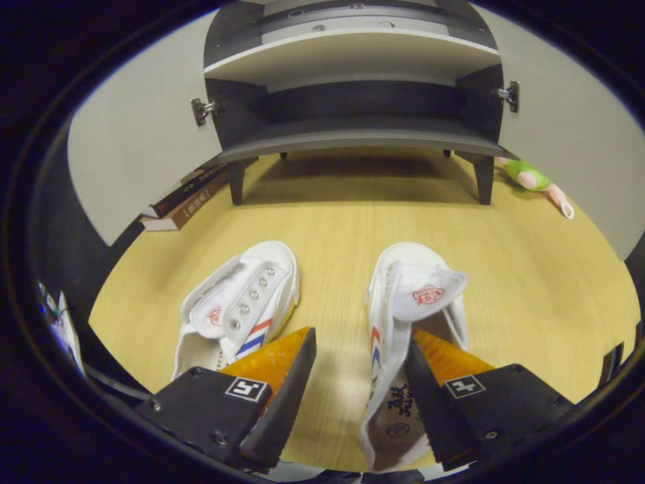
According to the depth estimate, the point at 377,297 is 17.7cm from the camera.
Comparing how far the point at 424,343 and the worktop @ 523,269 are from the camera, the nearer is the point at 424,343.
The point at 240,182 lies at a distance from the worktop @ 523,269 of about 50.9cm.
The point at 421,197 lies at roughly 34.8cm from the camera.
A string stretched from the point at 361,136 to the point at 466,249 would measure 23.3cm.
